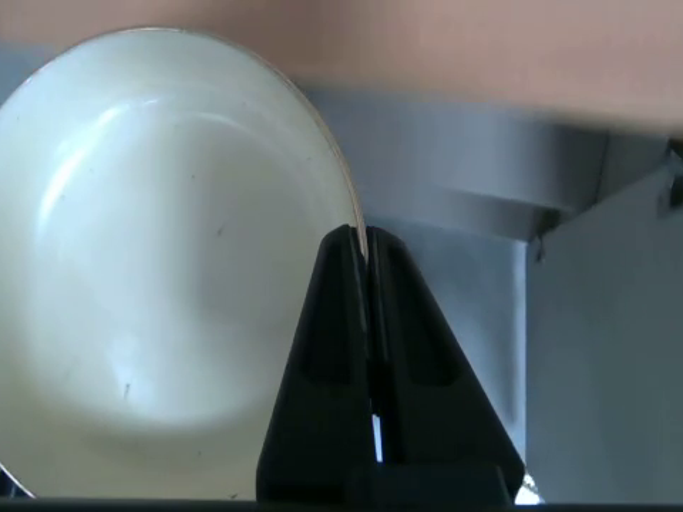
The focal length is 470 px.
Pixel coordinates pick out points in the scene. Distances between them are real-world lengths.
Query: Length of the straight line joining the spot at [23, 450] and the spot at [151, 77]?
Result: 5.1 inches
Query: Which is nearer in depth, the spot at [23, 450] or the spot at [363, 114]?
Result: the spot at [23, 450]
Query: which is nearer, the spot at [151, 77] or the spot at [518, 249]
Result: the spot at [151, 77]
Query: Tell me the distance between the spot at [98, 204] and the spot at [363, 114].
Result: 22.4 inches
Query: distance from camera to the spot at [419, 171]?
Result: 26.1 inches
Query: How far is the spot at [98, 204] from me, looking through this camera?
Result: 6.6 inches
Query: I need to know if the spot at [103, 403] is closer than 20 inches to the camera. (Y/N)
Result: Y
